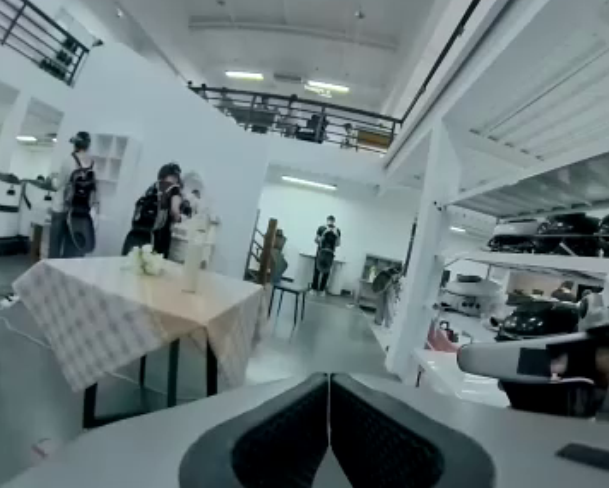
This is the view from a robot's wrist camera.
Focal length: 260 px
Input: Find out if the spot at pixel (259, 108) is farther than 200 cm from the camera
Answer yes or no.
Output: yes
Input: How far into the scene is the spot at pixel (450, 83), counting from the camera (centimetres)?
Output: The camera is 183.3 cm from the spot at pixel (450, 83).
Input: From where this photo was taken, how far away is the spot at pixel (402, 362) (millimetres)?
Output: Estimated at 2034 mm.
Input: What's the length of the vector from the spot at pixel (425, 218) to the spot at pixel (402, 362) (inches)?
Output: The distance is about 50.0 in.
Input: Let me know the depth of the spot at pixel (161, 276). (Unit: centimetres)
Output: Roughly 103.4 cm from the viewpoint.
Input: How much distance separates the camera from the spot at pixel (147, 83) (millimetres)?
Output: Roughly 3235 mm.
